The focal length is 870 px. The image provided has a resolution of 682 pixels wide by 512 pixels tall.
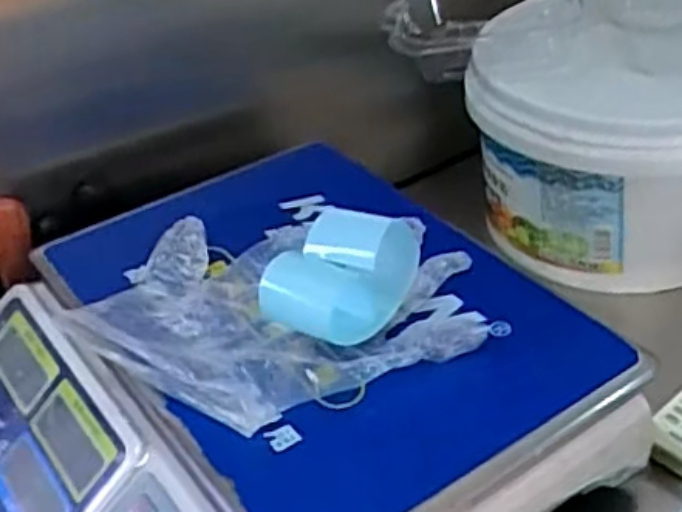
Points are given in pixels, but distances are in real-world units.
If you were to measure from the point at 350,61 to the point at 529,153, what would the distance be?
0.43 m

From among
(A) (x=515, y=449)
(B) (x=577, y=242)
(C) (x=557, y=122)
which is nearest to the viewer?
(A) (x=515, y=449)

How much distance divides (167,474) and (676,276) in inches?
16.38

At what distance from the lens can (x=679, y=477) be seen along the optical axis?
0.52 m

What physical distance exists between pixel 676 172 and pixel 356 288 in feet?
0.82

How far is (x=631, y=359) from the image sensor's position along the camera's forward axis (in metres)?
0.45

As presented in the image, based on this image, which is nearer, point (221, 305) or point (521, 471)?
point (521, 471)

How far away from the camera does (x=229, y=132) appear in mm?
768

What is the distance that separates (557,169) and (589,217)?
0.153ft

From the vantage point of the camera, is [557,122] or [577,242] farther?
[577,242]

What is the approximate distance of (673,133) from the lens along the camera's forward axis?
1.854ft

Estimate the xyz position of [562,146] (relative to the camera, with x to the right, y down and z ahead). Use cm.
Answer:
(14.6, -7.2, 57.7)

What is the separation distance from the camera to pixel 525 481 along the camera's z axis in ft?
1.43

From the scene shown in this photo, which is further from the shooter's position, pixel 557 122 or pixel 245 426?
pixel 557 122

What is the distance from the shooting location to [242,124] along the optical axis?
77.4 cm

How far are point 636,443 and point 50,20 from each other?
0.75 metres

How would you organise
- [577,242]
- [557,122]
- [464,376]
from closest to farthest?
[464,376]
[557,122]
[577,242]

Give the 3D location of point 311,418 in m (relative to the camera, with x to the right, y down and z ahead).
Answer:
(-0.015, 0.082, 0.440)

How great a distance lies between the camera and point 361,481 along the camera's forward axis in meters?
0.45

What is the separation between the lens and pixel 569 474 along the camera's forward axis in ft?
1.48

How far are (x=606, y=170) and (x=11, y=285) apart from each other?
1.330 feet

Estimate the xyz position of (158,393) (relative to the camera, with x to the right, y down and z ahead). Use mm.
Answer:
(-94, 71, 446)

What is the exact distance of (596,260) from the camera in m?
0.65
